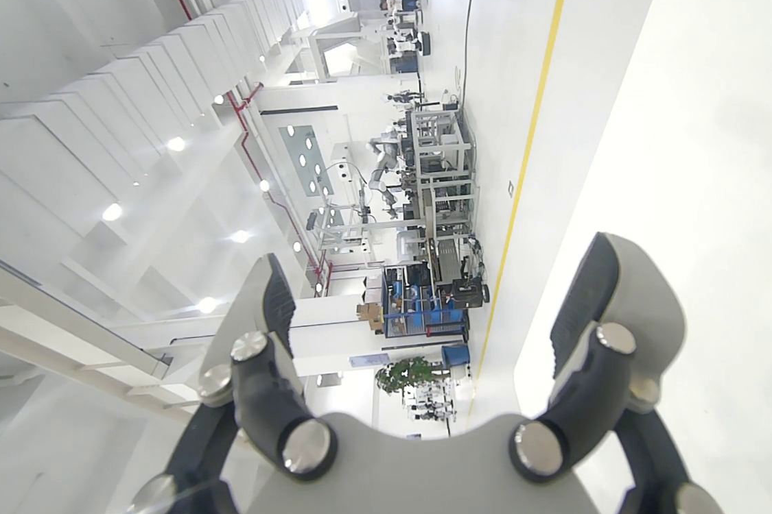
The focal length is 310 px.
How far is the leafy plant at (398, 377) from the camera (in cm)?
614.5
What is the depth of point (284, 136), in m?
6.129
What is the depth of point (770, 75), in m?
0.192
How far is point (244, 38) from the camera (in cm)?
413.0
